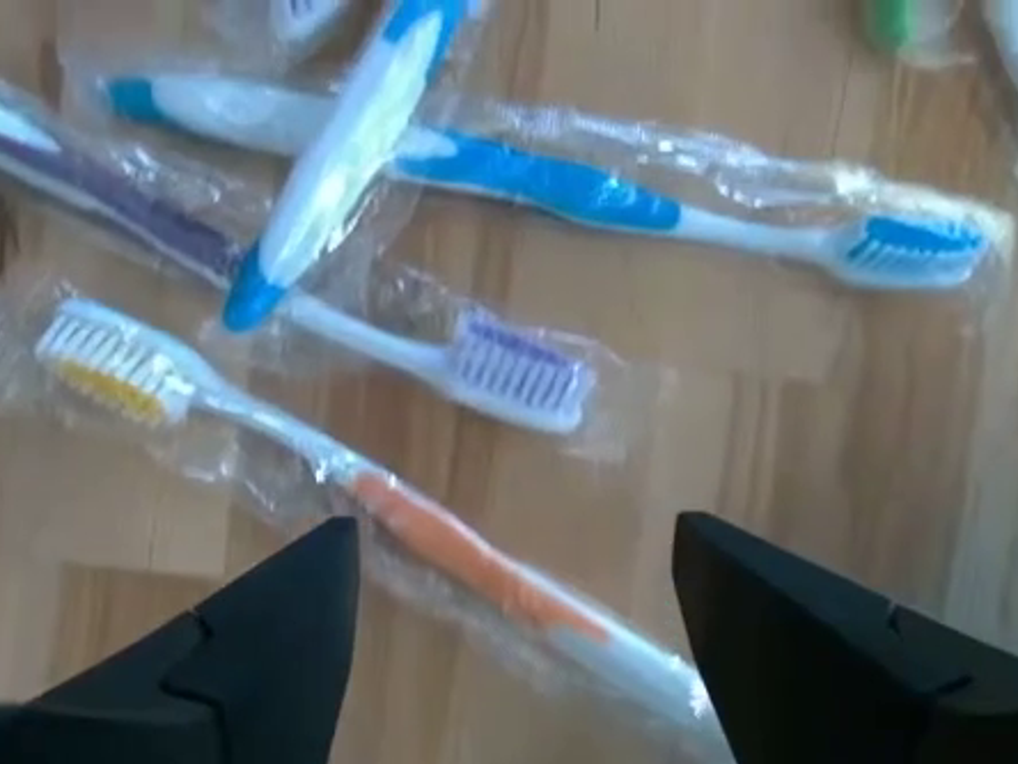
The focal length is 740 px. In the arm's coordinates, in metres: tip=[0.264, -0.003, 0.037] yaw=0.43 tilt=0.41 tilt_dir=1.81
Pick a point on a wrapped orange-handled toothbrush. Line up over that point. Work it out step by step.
Wrapped orange-handled toothbrush: at (457, 558)
Spot straight below the gripper: (495, 511)
Offset right in the picture ≈ -0.008 m
Offset up in the picture ≈ -0.010 m
Picture right, in the arm's axes = (cos(yaw), sin(yaw)) = (cos(0.43), sin(0.43)) = (0.909, 0.417)
Picture up, in the arm's axes = (-sin(yaw), cos(yaw)) = (-0.417, 0.909)
Move = offset right · picture right + offset up · picture up = -0.008 · (0.909, 0.417) + (-0.010) · (-0.417, 0.909) = (-0.003, -0.012) m
New position = tip + move = (0.264, -0.003) + (-0.003, -0.012) = (0.261, -0.015) m
Length of the move = √((-0.003)² + (-0.012)²) = 0.012 m
Lined up before moving (within 0.02 m)? 0.012 < 0.02, so yes
